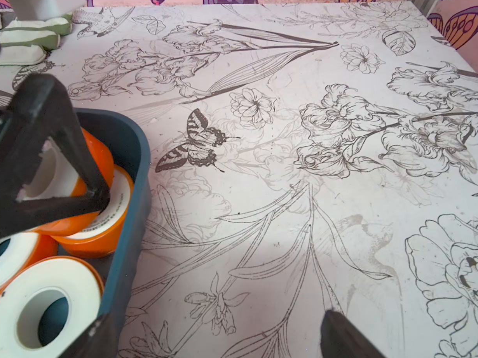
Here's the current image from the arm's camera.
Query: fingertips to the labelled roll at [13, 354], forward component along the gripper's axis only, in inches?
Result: About 1.1 in along the axis.
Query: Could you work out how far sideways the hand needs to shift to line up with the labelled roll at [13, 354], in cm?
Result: About 11.7 cm left, I think.
